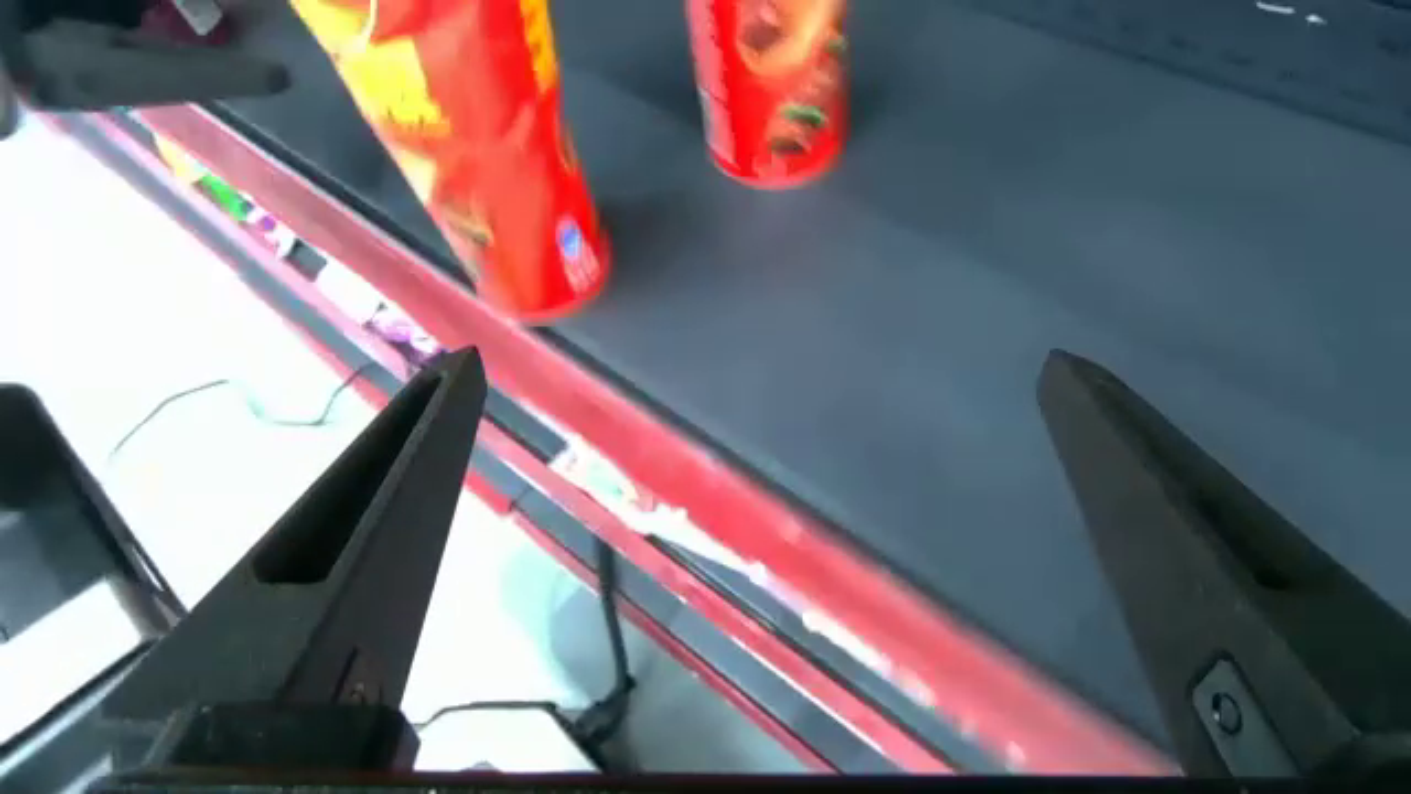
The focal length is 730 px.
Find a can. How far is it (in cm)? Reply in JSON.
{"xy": [766, 43], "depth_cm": 27.0}
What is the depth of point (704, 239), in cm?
33.0
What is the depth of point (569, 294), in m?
0.304
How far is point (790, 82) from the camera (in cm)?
28.8
